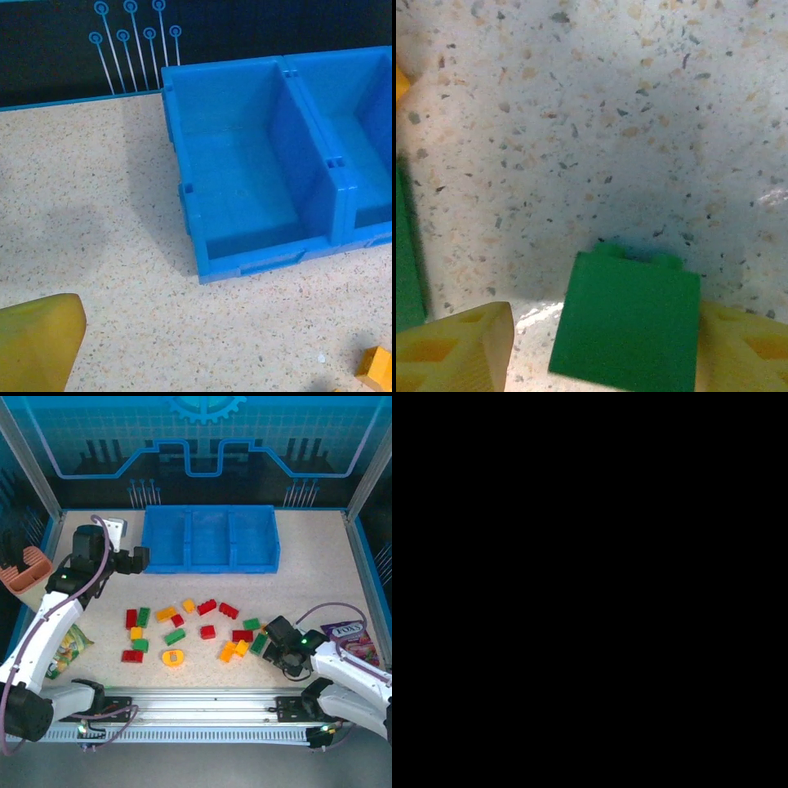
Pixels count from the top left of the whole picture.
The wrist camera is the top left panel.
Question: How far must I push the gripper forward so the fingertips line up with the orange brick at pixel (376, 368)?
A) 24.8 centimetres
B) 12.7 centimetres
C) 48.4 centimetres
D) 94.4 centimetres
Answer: B)

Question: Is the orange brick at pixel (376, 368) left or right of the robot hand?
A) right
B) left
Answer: A)

